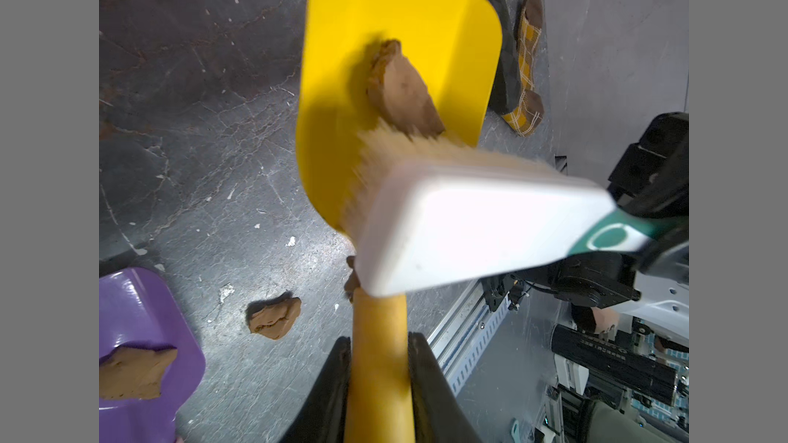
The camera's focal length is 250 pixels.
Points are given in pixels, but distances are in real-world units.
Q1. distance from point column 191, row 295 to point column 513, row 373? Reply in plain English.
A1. About 22.3 in.

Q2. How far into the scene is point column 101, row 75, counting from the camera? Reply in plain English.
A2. It's roughly 4.4 in from the lens.

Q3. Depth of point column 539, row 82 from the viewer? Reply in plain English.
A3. Roughly 18.3 in from the viewpoint.

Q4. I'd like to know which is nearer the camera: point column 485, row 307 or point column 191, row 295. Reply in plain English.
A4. The nearer one is point column 191, row 295.

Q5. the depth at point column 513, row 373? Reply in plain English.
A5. Point column 513, row 373 sits about 20.3 in away.

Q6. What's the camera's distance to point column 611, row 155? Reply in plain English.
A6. Around 21.7 in.

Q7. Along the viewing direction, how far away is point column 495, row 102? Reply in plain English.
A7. It's 13.2 in away.

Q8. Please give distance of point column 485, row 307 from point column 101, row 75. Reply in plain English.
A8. It comes to 18.0 in.

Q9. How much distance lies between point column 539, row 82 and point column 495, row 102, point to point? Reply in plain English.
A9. It's about 8.1 in.

